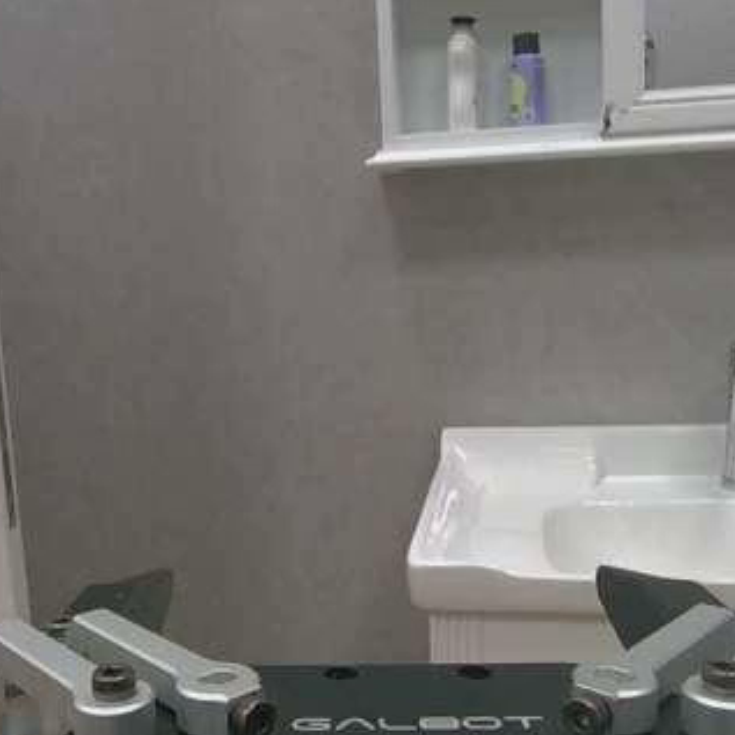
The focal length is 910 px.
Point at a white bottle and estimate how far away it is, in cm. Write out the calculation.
Position in the image: (462, 26)
Opposite edges: (463, 17), (463, 131)
Apparent size = 131 - 17 = 114 px
Physical size: about 14.2 cm
Depth = focal length * physical size / apparent size = 910 * 14.2 / 114 = 113.4 cm
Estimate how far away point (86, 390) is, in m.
1.39
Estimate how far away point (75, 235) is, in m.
1.35
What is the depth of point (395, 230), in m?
1.26
